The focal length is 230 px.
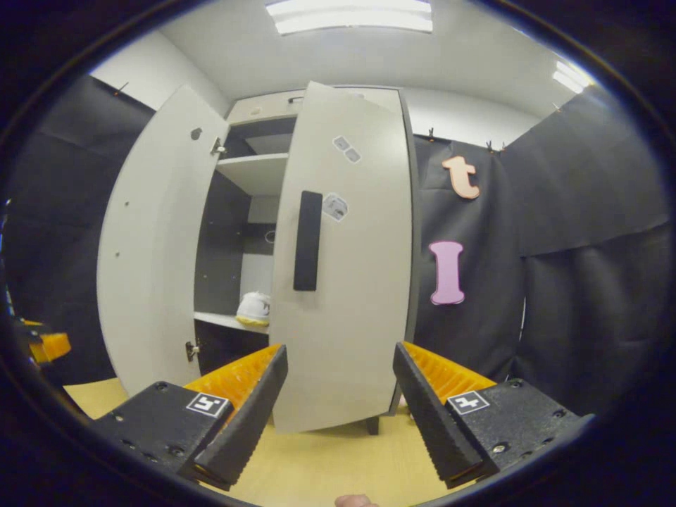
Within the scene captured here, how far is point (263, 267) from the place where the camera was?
722mm

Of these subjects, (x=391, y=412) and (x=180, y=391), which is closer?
(x=180, y=391)

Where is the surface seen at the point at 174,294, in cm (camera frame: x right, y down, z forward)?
(-35.0, 9.8, 38.3)

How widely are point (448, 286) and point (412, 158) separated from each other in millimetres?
664

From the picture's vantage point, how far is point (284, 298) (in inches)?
12.13

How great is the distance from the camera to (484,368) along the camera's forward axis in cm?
78.6

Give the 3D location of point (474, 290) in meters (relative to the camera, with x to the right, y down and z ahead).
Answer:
(0.609, 0.182, 0.860)

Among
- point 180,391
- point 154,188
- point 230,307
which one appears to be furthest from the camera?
point 230,307

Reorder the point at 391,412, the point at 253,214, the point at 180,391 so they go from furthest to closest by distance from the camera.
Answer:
the point at 253,214 → the point at 391,412 → the point at 180,391

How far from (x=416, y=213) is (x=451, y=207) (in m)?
0.656

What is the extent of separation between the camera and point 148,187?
28.7cm

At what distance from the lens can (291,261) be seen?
315mm

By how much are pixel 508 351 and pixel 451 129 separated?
57.18 inches

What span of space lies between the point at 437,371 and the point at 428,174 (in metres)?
1.103

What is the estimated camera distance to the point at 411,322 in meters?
0.399

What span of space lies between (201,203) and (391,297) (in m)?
0.495

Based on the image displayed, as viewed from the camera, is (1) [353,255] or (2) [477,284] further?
(2) [477,284]

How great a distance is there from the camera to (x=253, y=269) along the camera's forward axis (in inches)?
28.46

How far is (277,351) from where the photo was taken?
0.135m

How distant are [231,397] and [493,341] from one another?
114.8 cm

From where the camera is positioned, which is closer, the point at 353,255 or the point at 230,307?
the point at 353,255

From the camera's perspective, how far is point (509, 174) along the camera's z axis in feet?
2.934

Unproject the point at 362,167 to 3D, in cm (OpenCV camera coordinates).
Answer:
(4.6, -17.8, 38.4)
